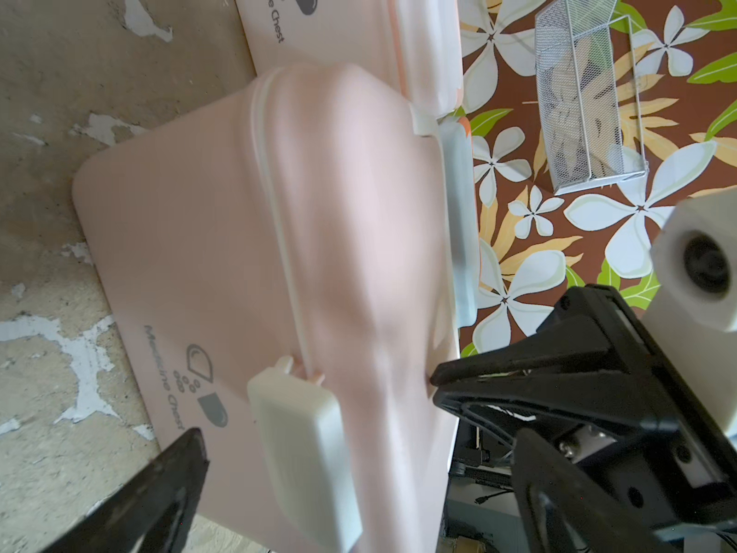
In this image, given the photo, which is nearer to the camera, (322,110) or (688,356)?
(322,110)

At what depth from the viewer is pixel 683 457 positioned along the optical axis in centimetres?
12.6

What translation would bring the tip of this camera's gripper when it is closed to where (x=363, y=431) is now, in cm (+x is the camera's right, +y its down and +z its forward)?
(0.1, 0.0, 1.1)

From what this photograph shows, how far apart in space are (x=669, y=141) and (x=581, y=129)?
13.4 cm

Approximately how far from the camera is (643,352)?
142 millimetres

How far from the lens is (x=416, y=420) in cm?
13.1

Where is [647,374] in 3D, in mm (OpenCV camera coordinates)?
(116, 38, 133)

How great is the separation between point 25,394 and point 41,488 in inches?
1.62

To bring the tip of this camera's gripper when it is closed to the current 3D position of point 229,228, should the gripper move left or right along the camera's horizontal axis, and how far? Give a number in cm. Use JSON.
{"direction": "left", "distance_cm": 4.5}

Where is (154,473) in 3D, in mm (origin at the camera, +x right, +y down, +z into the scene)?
(-52, 44, 73)

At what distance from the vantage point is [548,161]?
57.5 centimetres

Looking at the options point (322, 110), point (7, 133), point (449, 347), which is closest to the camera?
point (322, 110)

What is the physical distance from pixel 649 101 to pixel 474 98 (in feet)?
0.964

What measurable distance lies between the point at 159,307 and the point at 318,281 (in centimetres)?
8.9

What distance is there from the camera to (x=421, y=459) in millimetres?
136

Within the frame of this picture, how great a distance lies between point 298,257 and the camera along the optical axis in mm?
94

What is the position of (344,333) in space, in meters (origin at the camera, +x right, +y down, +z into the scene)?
(-0.008, 0.017, 0.099)

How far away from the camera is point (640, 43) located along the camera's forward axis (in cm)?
54.2

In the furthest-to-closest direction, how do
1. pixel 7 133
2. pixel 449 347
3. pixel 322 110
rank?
1. pixel 449 347
2. pixel 7 133
3. pixel 322 110

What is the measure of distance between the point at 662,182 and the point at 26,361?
808 millimetres

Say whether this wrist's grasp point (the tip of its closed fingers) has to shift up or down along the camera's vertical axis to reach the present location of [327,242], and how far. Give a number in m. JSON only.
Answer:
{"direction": "up", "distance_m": 0.059}

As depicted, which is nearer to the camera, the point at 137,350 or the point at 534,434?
the point at 534,434

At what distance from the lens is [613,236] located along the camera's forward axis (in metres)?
0.592

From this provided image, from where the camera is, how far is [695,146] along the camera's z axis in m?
0.531

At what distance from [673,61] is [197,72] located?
73.3 centimetres

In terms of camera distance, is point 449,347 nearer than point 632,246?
Yes

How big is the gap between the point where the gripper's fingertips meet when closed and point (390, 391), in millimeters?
20
